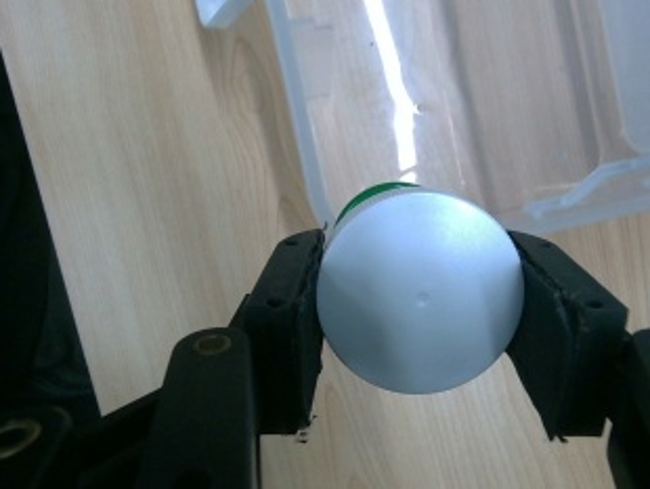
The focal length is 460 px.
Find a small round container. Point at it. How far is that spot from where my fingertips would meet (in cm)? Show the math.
Where the fingertips would meet: pixel (408, 263), depth ≈ 11.2 cm
Small round container: pixel (420, 282), depth ≈ 8.5 cm
Ahead = object depth − fingertip depth = 8.5 − 11.2 = -2.7 cm
Right of the fingertips ≈ 0.0 cm
Down from the fingertips ≈ 0.2 cm
Distance = √(ahead² + right² + down²) = √((-2.7)² + 0.0² + 0.2²) = 2.7 cm
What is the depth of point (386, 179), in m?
0.277
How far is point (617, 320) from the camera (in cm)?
6.9
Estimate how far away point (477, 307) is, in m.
0.086
